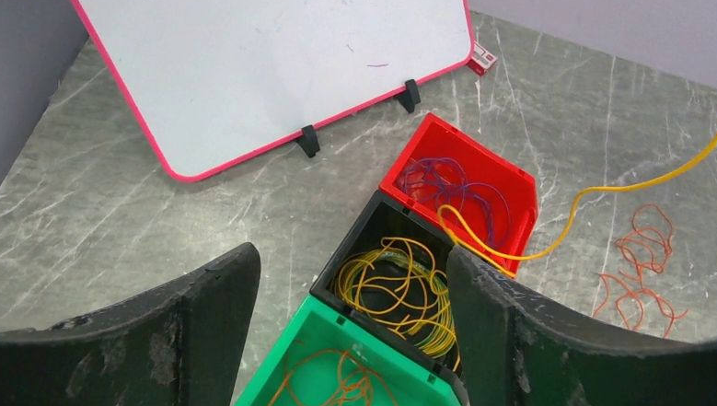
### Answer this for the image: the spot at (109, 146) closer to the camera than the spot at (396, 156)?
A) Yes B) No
A) Yes

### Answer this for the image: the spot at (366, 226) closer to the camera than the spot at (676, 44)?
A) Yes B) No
A) Yes

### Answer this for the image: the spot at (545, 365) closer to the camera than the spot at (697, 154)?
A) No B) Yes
B) Yes

